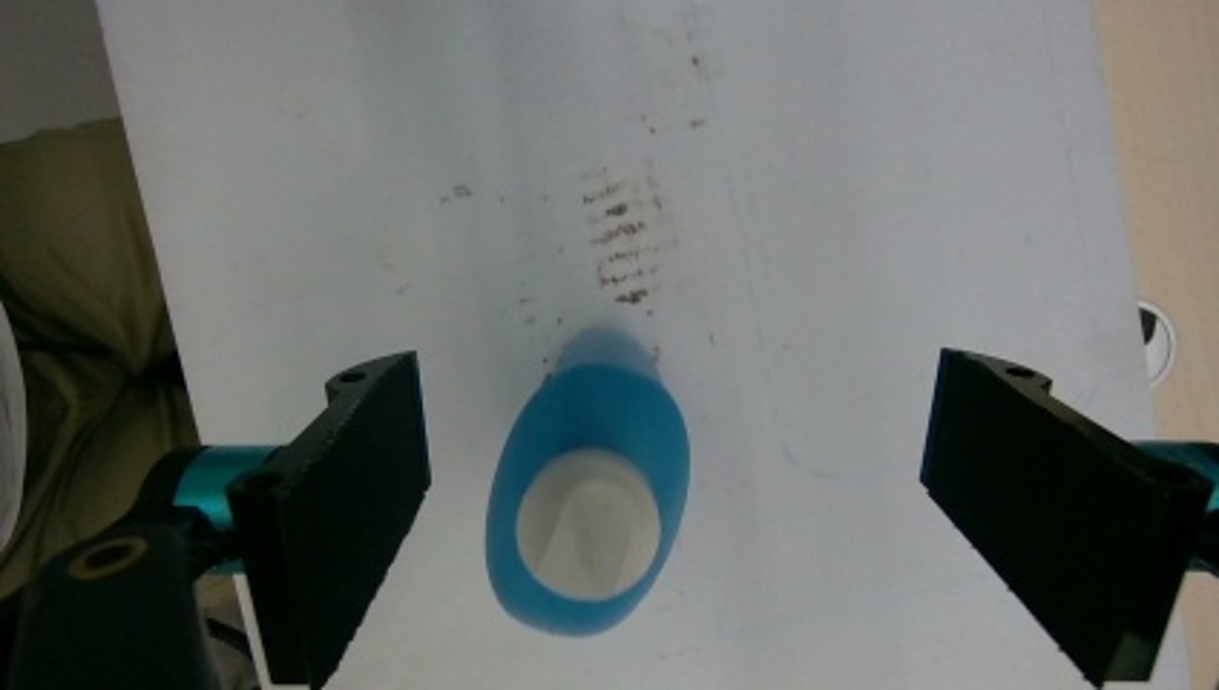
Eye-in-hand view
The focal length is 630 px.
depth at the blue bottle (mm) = 136
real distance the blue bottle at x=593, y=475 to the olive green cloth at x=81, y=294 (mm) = 498
